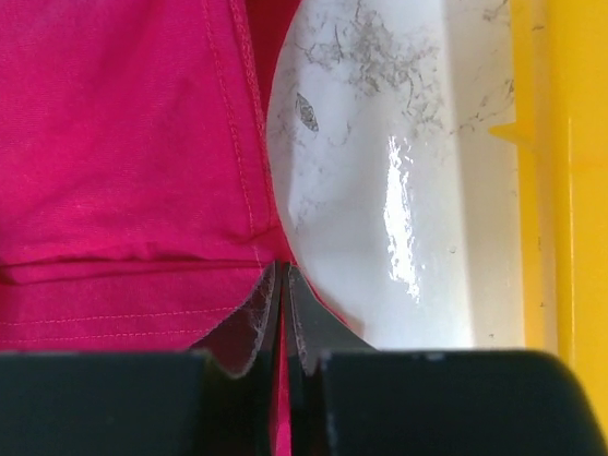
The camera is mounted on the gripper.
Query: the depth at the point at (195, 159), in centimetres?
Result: 13
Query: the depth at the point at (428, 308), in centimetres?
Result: 17
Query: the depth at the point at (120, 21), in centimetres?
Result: 12
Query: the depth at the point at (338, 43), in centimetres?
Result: 14
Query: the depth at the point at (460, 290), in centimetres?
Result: 16
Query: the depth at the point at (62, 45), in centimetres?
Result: 12
